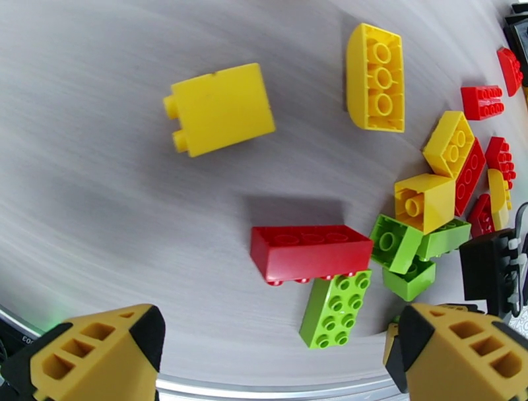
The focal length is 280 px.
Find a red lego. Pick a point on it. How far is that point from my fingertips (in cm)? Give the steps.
Where the fingertips would meet: pixel (279, 331), depth: about 9.0 cm
Red lego: pixel (299, 254), depth: about 13.6 cm
Forward = object depth - fingertip depth = 13.6 - 9.0 = 4.6 cm
Right of the fingertips: about 1.1 cm
Down from the fingertips: about -1.9 cm
Total distance = sqrt(forward^2 + right^2 + down^2) = sqrt(4.6^2 + 1.1^2 + (-1.9)^2) = 5.1 cm
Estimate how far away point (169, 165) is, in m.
0.14
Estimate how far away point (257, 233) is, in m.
0.15
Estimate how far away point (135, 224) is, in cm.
13.5
